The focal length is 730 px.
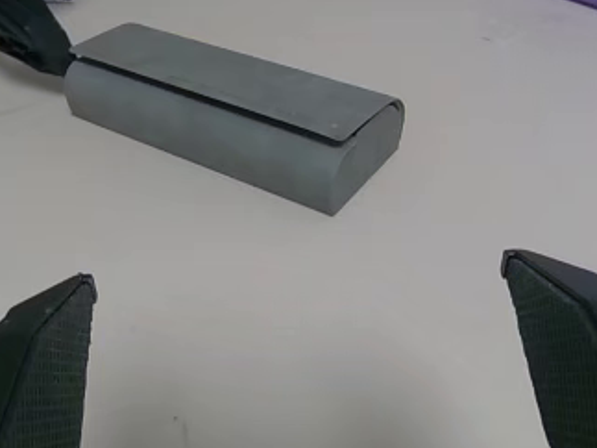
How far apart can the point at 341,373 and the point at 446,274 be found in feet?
0.199

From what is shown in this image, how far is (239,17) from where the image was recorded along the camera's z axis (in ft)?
1.451

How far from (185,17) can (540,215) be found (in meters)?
0.254

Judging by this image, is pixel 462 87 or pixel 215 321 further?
pixel 462 87

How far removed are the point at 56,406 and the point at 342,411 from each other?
0.137 meters

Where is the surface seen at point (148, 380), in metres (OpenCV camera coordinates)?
(-0.050, 0.052, 0.237)

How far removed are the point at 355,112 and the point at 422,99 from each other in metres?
0.076

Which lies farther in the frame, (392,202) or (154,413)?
(392,202)

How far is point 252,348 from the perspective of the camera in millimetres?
246

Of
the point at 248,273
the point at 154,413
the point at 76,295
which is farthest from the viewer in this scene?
the point at 248,273

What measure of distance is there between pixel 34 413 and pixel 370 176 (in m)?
0.237

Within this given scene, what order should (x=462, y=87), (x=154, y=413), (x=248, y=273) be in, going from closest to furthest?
(x=154, y=413) < (x=248, y=273) < (x=462, y=87)

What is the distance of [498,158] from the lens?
0.327m

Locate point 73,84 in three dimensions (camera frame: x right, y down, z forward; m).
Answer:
(-0.111, -0.068, 0.351)

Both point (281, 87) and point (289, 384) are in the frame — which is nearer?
point (289, 384)

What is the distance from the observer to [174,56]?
0.344m

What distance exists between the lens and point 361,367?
0.786 feet

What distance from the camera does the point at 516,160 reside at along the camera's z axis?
327 millimetres

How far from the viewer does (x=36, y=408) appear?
0.310ft

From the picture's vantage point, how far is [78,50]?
1.162 feet

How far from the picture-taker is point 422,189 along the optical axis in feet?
1.023

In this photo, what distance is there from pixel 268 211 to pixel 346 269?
4.6 cm

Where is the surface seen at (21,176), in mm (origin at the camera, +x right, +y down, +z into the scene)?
(-129, -22, 328)
